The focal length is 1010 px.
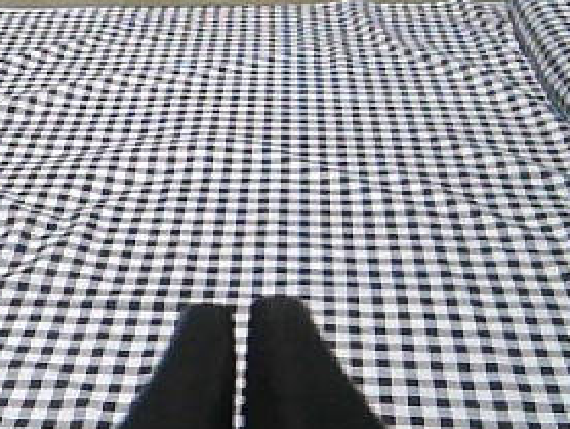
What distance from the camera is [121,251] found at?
0.942 meters

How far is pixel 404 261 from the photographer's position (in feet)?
3.041

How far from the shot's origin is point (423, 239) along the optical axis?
960mm

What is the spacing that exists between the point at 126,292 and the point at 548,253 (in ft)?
1.242

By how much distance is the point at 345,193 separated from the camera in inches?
40.54

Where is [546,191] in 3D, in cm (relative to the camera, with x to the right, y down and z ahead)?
(26.0, -2.3, 102.7)

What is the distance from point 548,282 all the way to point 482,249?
0.230 feet

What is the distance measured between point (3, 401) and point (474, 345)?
0.367 meters

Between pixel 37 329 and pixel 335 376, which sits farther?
pixel 37 329

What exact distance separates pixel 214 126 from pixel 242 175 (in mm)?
122

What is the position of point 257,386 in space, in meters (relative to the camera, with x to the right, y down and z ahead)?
(-0.003, 0.017, 0.103)

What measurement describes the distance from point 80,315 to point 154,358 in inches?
3.46

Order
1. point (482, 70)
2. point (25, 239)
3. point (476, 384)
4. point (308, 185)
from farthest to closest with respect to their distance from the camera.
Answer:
1. point (482, 70)
2. point (308, 185)
3. point (25, 239)
4. point (476, 384)

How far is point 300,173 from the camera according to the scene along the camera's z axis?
106.8cm

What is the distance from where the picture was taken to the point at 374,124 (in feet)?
3.809

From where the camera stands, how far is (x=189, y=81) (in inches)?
49.90

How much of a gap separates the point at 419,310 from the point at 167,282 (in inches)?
8.69

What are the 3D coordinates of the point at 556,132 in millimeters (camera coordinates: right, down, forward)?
(300, -92, 1134)

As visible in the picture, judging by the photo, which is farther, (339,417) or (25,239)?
(25,239)

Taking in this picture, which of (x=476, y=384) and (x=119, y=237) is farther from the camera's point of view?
(x=119, y=237)

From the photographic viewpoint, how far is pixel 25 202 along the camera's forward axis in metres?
1.018

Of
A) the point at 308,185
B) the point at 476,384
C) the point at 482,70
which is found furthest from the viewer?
the point at 482,70

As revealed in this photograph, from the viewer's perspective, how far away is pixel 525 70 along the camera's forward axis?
4.175ft
